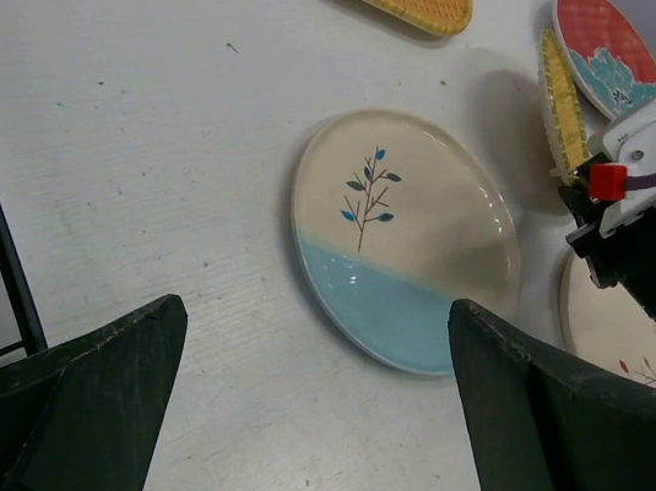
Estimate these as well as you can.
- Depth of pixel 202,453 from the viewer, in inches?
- Around 9.8 in.
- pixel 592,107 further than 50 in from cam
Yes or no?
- No.
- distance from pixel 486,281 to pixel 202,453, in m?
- I get 0.246 m.
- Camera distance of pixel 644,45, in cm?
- It's roughly 65.3 cm from the lens.
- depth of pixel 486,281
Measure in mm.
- I'd estimate 381 mm.
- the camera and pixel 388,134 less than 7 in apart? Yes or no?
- No.
